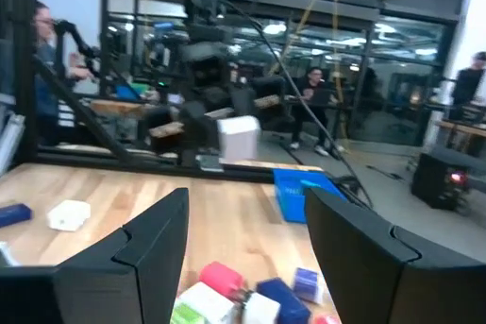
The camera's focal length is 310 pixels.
(1) How far from the camera would you say the red block near <219, 277> is? Roughly is fine.
Solution: 34 cm
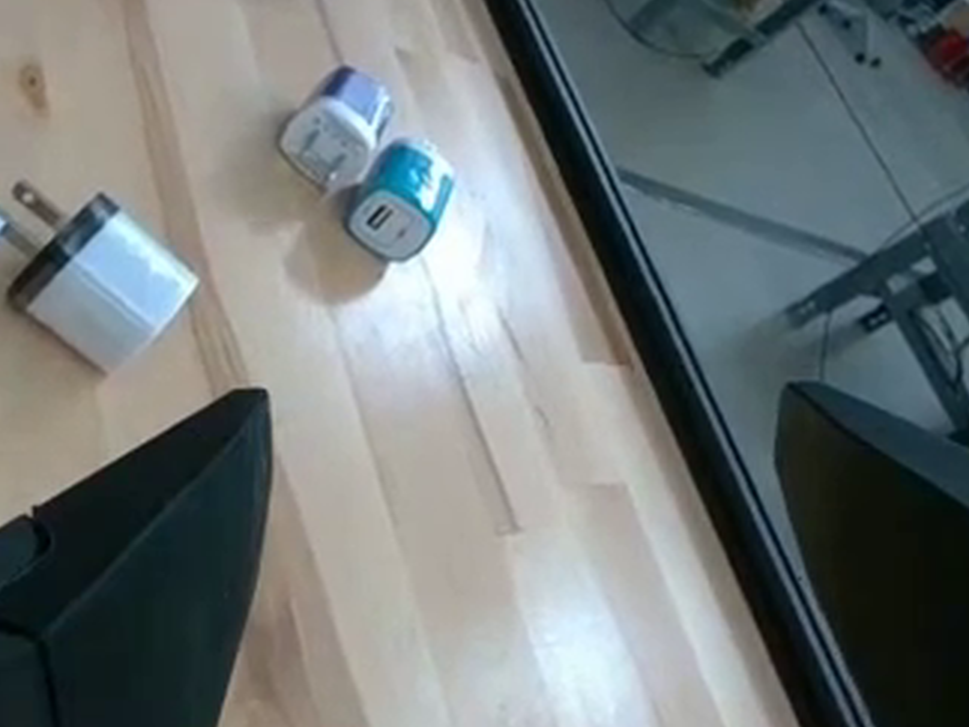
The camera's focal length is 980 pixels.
(2) How far from the camera would you say the white plug near <100, 285> is? Roughly is fine.
Solution: 24 cm
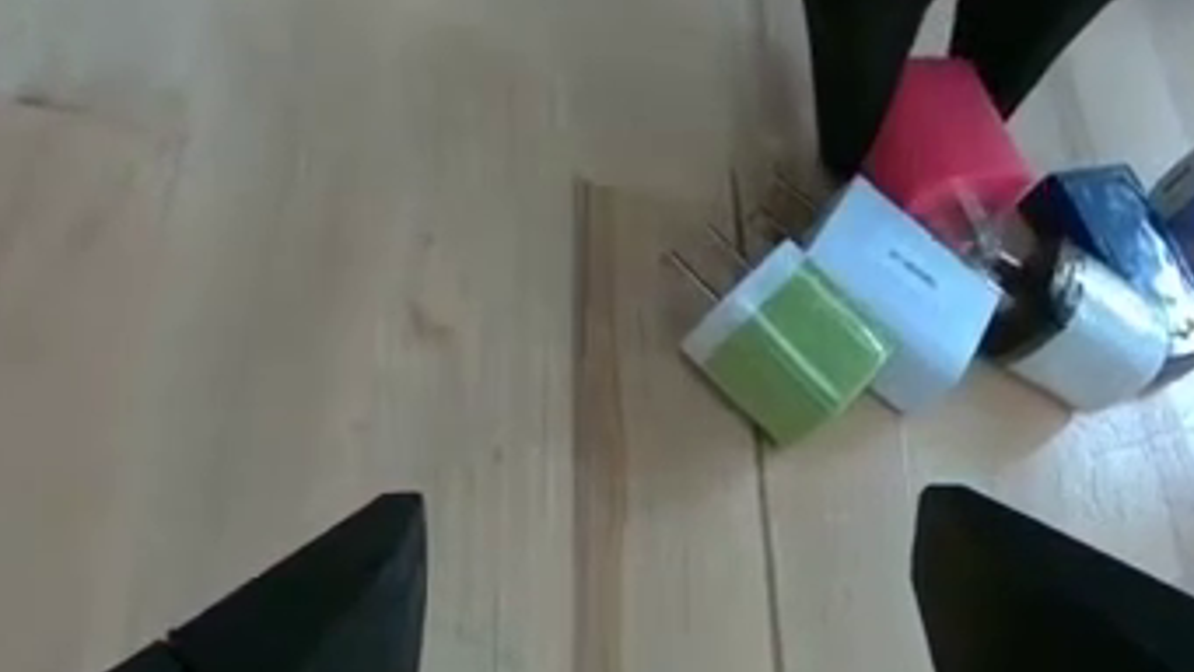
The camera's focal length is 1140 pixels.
(3) How far from the camera would you say the green charger near <786, 348> is? Roughly is fine.
Solution: 24 cm
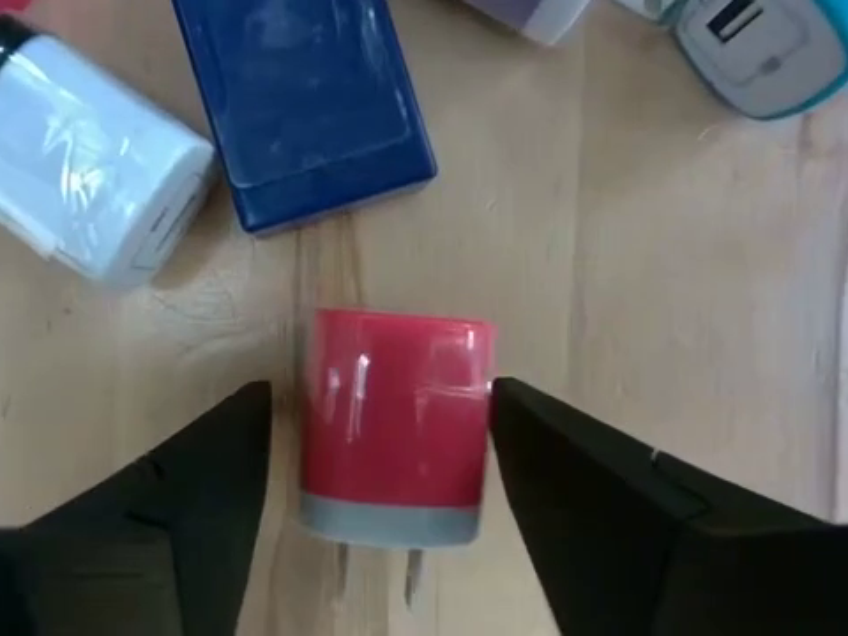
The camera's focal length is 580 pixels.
(4) How far from the camera would you say the pink charger near <400, 368> is? Roughly is fine.
Solution: 9 cm
